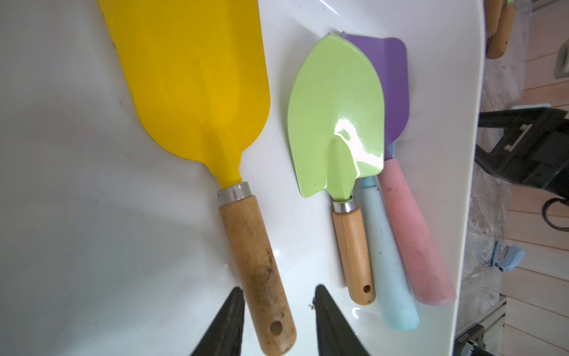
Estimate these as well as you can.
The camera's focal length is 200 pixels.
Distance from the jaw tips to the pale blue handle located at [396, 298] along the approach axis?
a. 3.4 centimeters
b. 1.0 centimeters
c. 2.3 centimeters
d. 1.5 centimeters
a

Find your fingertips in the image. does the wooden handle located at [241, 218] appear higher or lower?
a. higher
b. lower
a

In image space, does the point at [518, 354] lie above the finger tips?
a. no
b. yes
a

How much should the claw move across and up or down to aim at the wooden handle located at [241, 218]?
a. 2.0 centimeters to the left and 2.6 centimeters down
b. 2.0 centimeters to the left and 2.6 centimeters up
b

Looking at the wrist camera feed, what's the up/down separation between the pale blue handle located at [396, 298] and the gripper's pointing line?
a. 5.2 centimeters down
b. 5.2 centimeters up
a

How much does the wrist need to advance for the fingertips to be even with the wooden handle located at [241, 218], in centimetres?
2.2 centimeters

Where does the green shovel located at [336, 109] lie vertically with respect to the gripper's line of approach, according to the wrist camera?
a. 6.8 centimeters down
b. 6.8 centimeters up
b

